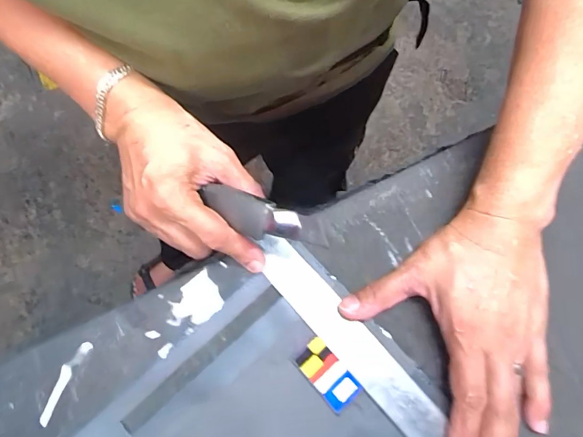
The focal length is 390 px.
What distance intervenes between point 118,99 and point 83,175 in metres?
1.152

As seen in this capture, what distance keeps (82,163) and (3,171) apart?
249mm

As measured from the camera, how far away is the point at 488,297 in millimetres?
264

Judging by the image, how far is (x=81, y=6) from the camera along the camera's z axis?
23.2cm

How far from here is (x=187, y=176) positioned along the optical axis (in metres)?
0.277

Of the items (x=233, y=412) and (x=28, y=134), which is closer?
(x=233, y=412)

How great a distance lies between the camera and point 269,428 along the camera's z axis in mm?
285

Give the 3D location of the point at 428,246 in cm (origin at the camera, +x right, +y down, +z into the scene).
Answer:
(10.3, 2.1, 29.3)

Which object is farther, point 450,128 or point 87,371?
point 450,128

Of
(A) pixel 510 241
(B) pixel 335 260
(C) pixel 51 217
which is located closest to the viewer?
(A) pixel 510 241

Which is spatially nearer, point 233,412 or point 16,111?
point 233,412

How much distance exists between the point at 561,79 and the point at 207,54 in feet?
0.751

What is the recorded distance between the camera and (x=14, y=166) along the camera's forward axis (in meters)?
1.286

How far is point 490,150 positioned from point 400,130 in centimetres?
112.1

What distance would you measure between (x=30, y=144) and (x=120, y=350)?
4.303ft

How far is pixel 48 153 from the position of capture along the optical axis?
1.302 metres

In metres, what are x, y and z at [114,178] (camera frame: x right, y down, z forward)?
(-0.589, -0.132, 1.300)

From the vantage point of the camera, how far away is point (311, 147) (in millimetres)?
610

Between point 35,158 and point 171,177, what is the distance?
1.291 metres

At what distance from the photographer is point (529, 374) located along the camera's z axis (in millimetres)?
275

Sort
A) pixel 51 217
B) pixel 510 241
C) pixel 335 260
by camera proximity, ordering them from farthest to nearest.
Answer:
pixel 51 217, pixel 335 260, pixel 510 241

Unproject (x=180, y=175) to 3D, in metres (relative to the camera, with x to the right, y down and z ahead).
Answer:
(-0.078, -0.030, 0.273)

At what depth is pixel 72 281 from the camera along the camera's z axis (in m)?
1.201
